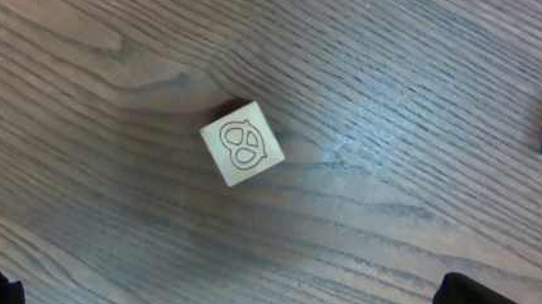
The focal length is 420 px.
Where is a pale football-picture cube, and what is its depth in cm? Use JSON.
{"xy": [240, 141], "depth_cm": 19.0}
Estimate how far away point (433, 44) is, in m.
0.207
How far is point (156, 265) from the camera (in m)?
0.232
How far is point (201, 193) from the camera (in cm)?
22.6
